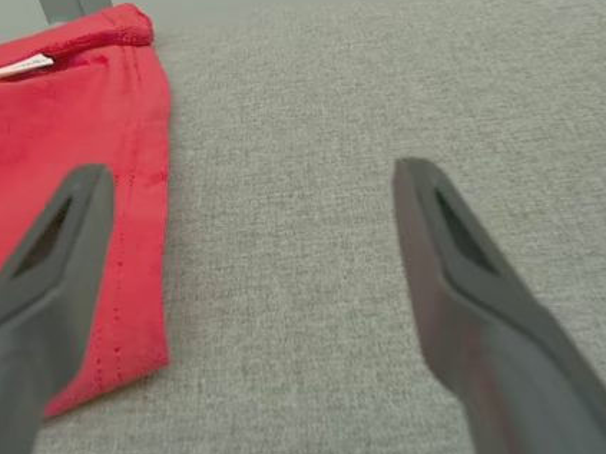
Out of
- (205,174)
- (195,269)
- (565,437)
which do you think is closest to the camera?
(565,437)

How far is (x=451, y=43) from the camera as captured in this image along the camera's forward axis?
311mm

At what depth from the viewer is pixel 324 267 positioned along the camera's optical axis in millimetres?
219

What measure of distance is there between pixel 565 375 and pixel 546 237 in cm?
14.9

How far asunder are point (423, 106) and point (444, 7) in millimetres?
98

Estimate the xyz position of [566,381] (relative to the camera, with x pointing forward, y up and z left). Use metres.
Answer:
(0.077, -0.015, -0.026)

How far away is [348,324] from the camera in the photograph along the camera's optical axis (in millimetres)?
203

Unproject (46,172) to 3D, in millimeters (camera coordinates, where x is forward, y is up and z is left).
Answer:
(249, 19, 93)

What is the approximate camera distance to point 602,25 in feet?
1.004

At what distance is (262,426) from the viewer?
0.606 feet

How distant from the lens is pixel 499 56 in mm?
297

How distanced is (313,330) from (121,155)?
10.2cm

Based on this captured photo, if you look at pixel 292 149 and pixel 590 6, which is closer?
pixel 292 149

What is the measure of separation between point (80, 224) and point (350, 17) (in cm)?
28.4

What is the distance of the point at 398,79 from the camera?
29.1cm

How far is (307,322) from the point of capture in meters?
0.205

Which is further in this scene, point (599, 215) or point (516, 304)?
point (599, 215)

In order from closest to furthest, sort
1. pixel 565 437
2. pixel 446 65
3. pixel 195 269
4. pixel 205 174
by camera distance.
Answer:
pixel 565 437 < pixel 195 269 < pixel 205 174 < pixel 446 65

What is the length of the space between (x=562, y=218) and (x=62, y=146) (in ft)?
0.574

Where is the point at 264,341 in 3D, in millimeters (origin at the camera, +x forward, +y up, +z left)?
(202, -31, 11)

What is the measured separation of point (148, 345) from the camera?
19.7 centimetres

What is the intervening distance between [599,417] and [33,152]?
231 mm
